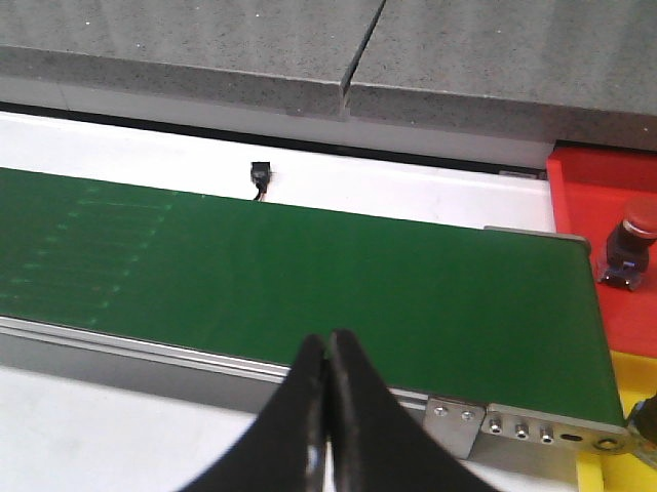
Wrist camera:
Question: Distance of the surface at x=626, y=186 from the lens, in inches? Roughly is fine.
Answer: 21 in from the camera.

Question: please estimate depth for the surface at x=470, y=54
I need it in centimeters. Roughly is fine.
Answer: Somewhere near 56 cm.

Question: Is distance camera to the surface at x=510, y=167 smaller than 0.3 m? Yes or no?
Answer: No.

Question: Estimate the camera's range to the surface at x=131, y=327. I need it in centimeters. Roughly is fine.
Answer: About 33 cm.

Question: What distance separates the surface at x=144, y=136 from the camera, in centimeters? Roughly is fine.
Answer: 62 cm from the camera.

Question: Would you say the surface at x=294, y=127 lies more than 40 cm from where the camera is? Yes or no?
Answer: Yes.

